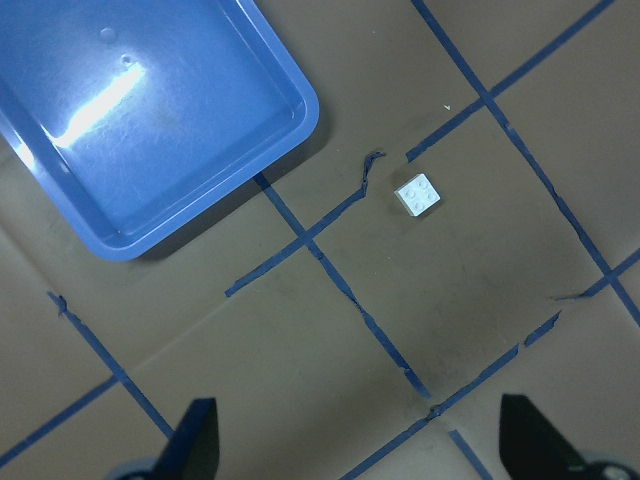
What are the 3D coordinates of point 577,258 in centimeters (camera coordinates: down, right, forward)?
(2.0, 27.7, 50.3)

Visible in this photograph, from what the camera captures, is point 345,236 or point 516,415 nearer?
point 516,415

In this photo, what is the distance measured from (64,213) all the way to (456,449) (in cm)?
47.3

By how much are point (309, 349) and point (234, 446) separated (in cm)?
13.2

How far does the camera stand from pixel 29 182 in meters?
0.465

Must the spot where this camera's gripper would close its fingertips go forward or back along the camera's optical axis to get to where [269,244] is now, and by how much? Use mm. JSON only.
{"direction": "forward", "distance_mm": 323}

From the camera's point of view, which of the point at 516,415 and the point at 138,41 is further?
the point at 138,41

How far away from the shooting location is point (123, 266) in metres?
0.476

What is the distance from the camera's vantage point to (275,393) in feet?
1.624

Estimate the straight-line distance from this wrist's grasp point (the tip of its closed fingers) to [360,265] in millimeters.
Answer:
333

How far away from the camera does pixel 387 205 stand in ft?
1.600

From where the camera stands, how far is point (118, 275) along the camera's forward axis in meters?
0.477

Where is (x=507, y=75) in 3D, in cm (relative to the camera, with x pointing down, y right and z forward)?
(-17.2, 19.3, 48.5)

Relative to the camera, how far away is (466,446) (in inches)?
20.13

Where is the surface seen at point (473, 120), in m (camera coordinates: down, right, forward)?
(-0.125, 0.158, 0.486)

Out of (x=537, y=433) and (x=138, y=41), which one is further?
(x=138, y=41)

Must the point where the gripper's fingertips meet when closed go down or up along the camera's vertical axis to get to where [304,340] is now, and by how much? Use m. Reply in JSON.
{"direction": "down", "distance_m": 0.049}

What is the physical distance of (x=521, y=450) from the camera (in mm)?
130

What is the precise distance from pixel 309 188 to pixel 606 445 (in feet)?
1.446

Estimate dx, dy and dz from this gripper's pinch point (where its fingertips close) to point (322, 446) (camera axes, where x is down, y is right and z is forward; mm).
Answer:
(165, -11, 342)

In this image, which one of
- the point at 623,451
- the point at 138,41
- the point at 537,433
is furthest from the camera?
the point at 623,451

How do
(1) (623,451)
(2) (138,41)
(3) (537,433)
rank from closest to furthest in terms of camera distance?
(3) (537,433)
(2) (138,41)
(1) (623,451)

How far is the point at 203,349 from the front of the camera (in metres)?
0.487

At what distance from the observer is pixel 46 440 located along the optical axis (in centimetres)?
48.5

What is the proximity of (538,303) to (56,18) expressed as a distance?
575 mm

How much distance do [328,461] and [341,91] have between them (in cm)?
39.3

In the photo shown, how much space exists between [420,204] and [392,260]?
6.7cm
